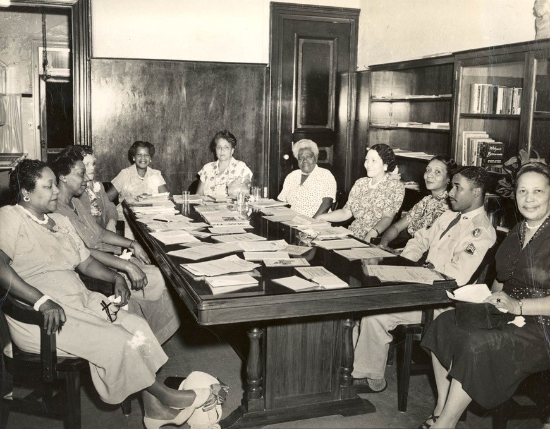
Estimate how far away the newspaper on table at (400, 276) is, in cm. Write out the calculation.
Edge pixels: (366, 272), (442, 276)
True span ≈ 33.0 cm
Apparent span = sqrt((442 - 366)^2 + (276 - 272)^2) = 76 px
Focal length ≈ 550 px
Distance = focal length * true span / apparent span = 550 * 33.0 / 76 = 238.8 cm
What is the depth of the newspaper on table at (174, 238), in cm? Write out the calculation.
Edge pixels: (150, 233), (199, 240)
True span ≈ 27.5 cm
Apparent span = sqrt((199 - 150)^2 + (240 - 233)^2) = 49 px
Distance = focal length * true span / apparent span = 550 * 27.5 / 49 = 308.7 cm
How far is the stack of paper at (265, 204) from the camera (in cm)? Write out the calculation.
Edge pixels: (250, 206), (286, 203)
True span ≈ 27.8 cm
Apparent span = sqrt((286 - 250)^2 + (206 - 203)^2) = 36 px
Distance = focal length * true span / apparent span = 550 * 27.8 / 36 = 424.7 cm
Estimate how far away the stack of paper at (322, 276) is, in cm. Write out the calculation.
Edge pixels: (295, 268), (348, 285)
True span ≈ 23.4 cm
Apparent span = sqrt((348 - 295)^2 + (285 - 268)^2) = 56 px
Distance = focal length * true span / apparent span = 550 * 23.4 / 56 = 229.8 cm
